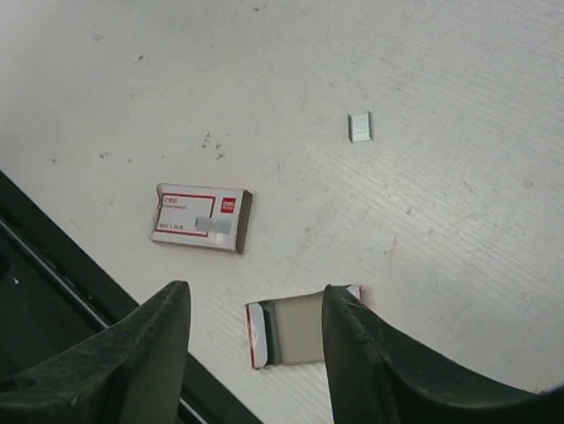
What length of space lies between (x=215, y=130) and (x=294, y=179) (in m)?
0.071

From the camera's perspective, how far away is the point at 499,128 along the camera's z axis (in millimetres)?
274

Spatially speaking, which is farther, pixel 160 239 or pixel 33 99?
pixel 33 99

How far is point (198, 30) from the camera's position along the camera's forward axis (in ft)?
1.204

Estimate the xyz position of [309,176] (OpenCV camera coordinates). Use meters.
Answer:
(0.017, -0.022, 0.308)

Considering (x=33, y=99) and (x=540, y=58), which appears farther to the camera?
(x=33, y=99)

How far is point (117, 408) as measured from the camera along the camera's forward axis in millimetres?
73

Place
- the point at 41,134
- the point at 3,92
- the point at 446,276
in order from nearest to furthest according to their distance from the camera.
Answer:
1. the point at 446,276
2. the point at 41,134
3. the point at 3,92

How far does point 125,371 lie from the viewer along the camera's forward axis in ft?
0.261

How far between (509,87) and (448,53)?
0.040 metres

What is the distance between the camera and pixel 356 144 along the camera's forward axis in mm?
302

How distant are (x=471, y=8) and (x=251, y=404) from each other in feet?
0.870

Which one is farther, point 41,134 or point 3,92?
point 3,92

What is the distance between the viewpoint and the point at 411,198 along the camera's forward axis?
0.282 meters

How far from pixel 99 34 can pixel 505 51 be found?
0.305 metres

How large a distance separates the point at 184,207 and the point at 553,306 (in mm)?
217

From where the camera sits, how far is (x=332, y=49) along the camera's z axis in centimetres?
32.3

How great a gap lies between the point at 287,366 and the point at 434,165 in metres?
0.142

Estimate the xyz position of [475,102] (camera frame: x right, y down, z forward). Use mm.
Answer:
(107, -61, 282)

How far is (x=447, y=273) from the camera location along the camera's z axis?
0.266 metres

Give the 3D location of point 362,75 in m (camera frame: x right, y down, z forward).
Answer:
(0.049, -0.084, 0.311)

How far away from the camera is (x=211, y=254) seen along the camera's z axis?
0.321m

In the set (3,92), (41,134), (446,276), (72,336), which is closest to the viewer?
(446,276)
